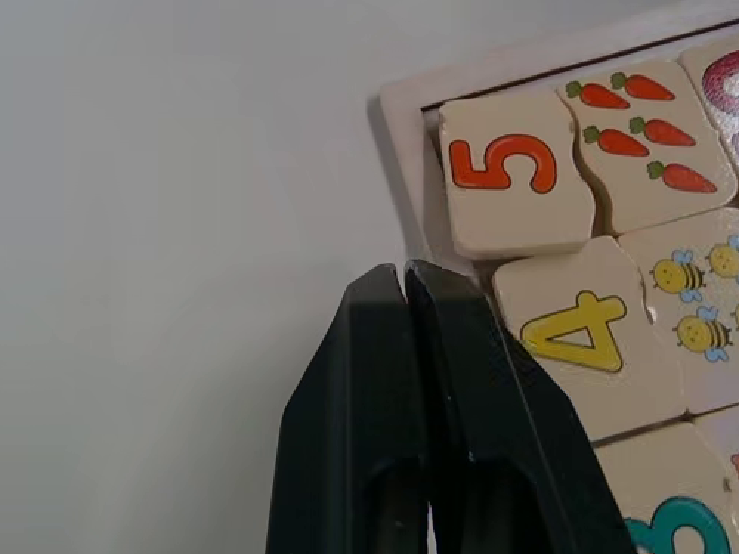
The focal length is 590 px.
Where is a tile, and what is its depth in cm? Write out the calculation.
Pixel: (654, 158)
Opposite edges: (584, 164), (708, 124)
Size in the image = sqrt((708 - 584)**2 + (164 - 124)**2) = 130 px
Real size ~ 2.8 cm
Depth = focal length * real size / size in the image = 590 * 2.8 / 130 = 12.7 cm
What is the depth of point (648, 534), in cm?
9.9
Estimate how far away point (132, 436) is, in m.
0.12
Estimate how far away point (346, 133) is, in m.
0.13
